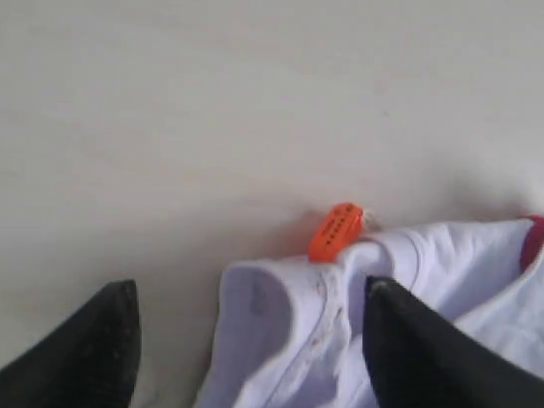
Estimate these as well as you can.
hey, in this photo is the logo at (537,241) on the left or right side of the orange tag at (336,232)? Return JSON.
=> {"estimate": "right"}
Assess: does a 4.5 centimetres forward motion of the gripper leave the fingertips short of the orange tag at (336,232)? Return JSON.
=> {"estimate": true}
